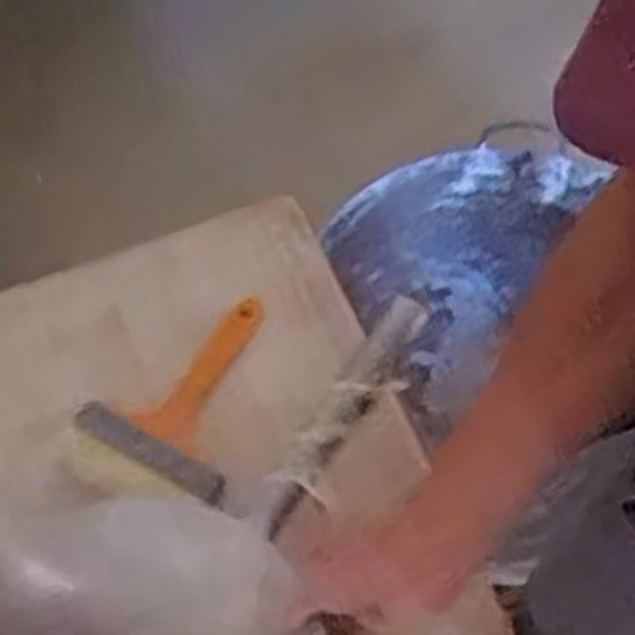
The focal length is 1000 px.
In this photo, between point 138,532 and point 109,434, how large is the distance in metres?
0.13

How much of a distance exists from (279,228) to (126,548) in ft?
1.12

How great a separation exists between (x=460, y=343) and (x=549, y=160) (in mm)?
236

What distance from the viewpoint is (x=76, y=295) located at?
841mm

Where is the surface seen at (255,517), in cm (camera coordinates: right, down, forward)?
(-4.3, 13.9, 68.7)

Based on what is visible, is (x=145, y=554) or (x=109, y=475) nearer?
(x=145, y=554)

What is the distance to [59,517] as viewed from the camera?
680 millimetres

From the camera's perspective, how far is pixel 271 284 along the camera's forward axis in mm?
865

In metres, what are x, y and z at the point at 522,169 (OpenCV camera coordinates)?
(0.236, -0.169, 1.177)

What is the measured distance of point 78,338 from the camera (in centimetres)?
83.4

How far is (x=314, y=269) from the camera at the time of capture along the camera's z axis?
87.7 cm

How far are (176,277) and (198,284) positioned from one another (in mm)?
20

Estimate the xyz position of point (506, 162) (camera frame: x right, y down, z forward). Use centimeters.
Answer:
(21.7, -17.6, 117.2)

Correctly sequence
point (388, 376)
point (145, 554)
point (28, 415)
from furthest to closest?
point (28, 415) → point (388, 376) → point (145, 554)

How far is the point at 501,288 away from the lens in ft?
4.16

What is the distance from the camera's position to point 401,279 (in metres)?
1.22

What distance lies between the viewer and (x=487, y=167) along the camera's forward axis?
1177 millimetres

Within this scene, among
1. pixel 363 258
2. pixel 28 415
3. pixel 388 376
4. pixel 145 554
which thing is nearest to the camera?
pixel 145 554

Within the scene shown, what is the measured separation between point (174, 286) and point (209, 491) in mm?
186

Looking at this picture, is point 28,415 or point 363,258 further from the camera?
point 363,258

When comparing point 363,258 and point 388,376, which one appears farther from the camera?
point 363,258

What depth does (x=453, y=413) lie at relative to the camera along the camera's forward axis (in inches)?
48.59
